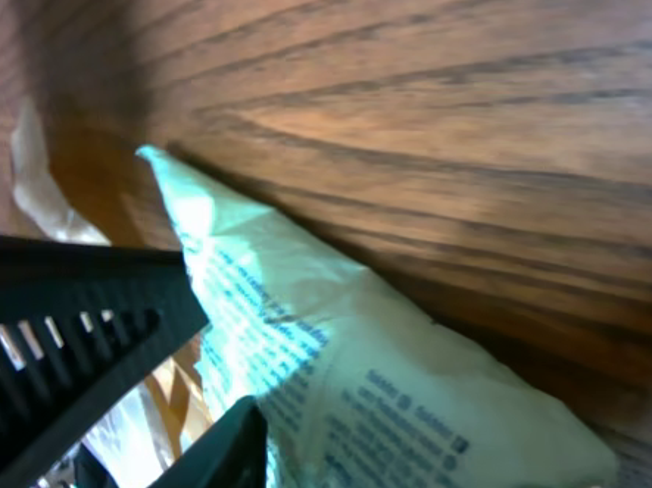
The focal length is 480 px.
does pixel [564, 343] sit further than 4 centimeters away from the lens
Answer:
yes
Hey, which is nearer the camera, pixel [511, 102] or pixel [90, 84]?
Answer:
Pixel [511, 102], I think.
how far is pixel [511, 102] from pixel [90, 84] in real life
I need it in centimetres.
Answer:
About 13.9 centimeters apart.
